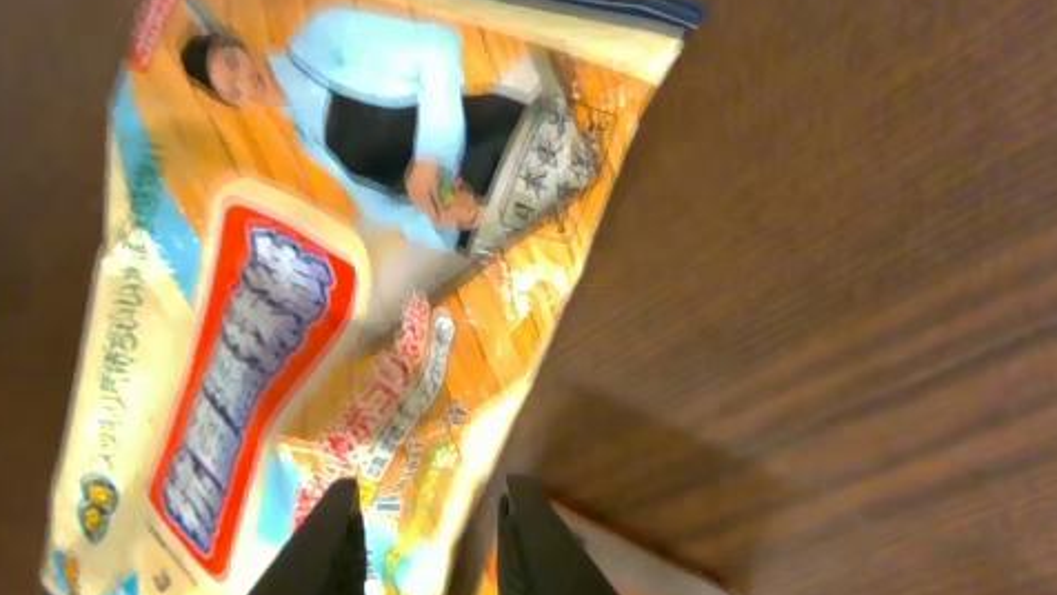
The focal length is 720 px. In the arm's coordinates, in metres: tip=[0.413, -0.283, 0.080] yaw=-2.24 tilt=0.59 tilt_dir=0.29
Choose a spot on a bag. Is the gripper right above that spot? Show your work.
Bag: at (383, 98)
Going straight down, the gripper lands at: (601, 366)
Offset right in the image ≈ -0.039 m
Offset up in the image ≈ 0.059 m
Image right, in the arm's axes = (cos(yaw), sin(yaw)) = (cos(-2.24), sin(-2.24)) = (-0.620, -0.784)
Image up, in the arm's axes = (-sin(yaw), cos(yaw)) = (0.784, -0.620)
Move = offset right × image right + offset up × image up = -0.039 × (-0.620, -0.784) + 0.059 × (0.784, -0.620) = (0.070, -0.006) m
Goal = tip + move = (0.413, -0.283) + (0.070, -0.006) = (0.483, -0.289) m
Distance to move = √(0.070² + (-0.006)²) = 0.070 m
Lined up (within 0.02 m)? 0.070 ≥ 0.02, so no
